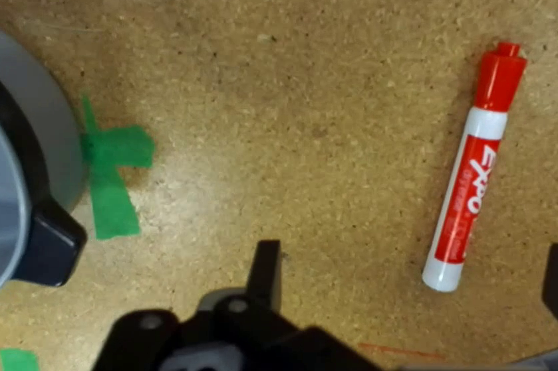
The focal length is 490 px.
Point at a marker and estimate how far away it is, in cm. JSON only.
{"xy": [501, 70], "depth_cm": 20.4}
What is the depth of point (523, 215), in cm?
25.0
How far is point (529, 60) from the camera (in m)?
0.22
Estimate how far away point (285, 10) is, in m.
0.21
